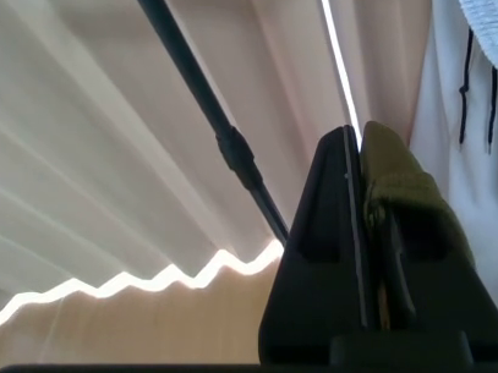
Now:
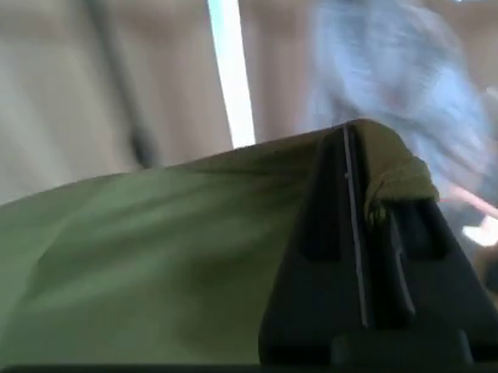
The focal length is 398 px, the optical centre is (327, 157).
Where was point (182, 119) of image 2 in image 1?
[285, 105]
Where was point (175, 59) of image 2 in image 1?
[270, 39]
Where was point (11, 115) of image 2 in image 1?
[120, 120]
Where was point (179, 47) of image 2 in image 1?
[272, 24]
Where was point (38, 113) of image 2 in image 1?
[143, 115]
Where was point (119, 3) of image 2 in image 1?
out of view
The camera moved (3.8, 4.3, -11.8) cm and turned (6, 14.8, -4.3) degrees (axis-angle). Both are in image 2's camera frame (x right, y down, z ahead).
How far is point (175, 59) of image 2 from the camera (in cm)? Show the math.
Same point in image 1: (270, 39)
Lens distortion: small
Without the rotation = (270, 39) rotated by (-6, -14.8, 4.3) degrees = (170, 69)
Shift in y = 69 - 59 = 10 px
Pixels from centre = 69 - 157 = -88 px
Depth = (focal length * move down - pixels from centre * move ahead) / shift = (398 * 4.3 - (-88) * (-11.8)) / 10 = (1711.4 - 1038.4) / 10 = 673 / 10 = 67.3 cm
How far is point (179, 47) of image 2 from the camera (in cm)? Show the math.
Same point in image 1: (272, 24)
Lens distortion: small
Without the rotation = (272, 24) rotated by (-6, -14.8, 4.3) degrees = (174, 54)
Shift in y = 54 - 47 = 7 px, too small to triangulate
Depth by eye: about 65.6 cm
